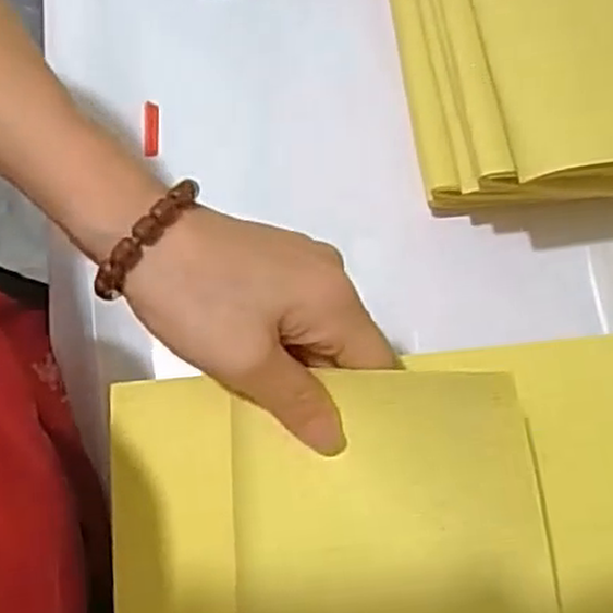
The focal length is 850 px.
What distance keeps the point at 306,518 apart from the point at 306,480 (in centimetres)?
1.3

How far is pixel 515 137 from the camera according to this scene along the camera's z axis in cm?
38.5

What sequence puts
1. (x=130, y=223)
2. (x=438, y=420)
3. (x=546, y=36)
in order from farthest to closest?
(x=546, y=36) > (x=438, y=420) > (x=130, y=223)

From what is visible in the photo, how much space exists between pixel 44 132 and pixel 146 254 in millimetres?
56

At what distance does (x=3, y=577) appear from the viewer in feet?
0.824

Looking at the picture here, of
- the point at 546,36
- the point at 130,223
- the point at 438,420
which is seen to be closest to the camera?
the point at 130,223

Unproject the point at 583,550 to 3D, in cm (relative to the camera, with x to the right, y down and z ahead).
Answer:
(10.7, 9.4, 34.1)

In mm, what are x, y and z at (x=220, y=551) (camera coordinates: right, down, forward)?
(-33, 94, 336)

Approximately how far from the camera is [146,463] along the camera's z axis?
0.340 m

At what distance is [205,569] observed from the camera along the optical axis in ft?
1.096

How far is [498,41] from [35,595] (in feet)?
1.005

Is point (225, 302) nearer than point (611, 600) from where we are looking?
Yes

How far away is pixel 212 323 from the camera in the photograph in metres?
0.279

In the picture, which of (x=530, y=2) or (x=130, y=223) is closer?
(x=130, y=223)

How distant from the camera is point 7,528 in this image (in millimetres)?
259

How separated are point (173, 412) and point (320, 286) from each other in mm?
92

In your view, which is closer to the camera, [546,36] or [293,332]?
[293,332]

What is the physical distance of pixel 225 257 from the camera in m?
0.288

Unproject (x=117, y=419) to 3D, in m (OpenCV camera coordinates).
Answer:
(-0.075, 0.044, 0.339)

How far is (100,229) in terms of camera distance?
0.277 m

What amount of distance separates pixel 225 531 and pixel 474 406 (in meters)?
0.108

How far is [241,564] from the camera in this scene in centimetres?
31.8

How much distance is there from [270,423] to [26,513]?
91 mm
